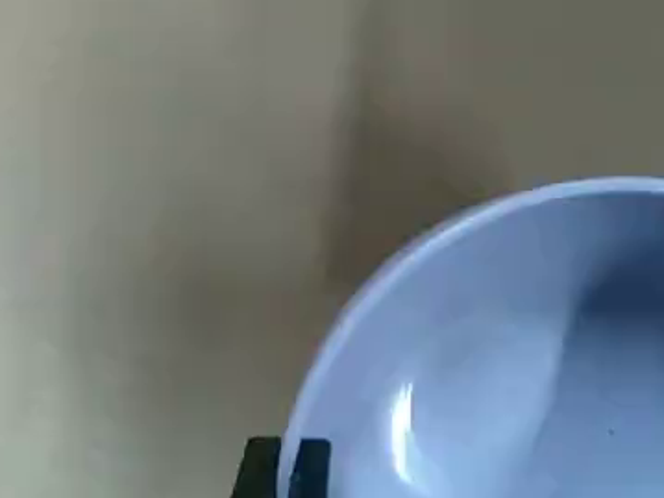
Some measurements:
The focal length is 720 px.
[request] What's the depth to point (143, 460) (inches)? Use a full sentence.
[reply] Point (143, 460) sits 8.5 inches from the camera.
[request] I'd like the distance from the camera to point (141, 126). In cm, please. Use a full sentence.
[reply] Point (141, 126) sits 20.1 centimetres from the camera.
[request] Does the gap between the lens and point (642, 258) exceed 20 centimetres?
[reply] No.
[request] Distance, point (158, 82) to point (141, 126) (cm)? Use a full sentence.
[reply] From point (158, 82) to point (141, 126) it is 1.3 centimetres.
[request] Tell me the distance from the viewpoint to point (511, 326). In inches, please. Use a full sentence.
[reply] From the lens, point (511, 326) is about 6.6 inches away.
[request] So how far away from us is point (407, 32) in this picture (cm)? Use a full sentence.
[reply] Point (407, 32) appears at a camera distance of 20.0 centimetres.
